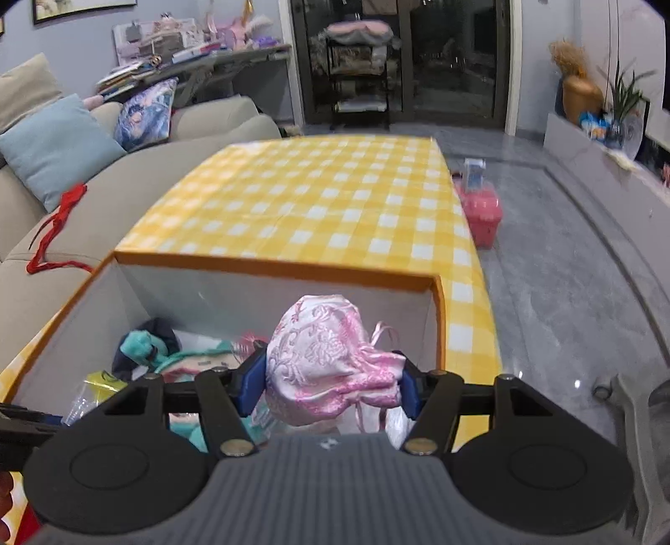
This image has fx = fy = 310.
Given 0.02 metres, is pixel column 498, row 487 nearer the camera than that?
No

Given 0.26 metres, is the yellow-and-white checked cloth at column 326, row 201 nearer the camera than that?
No

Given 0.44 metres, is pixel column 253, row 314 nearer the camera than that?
Yes

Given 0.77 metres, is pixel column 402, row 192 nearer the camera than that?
Yes

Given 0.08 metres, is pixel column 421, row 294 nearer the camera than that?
No

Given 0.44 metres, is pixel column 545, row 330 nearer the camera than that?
No

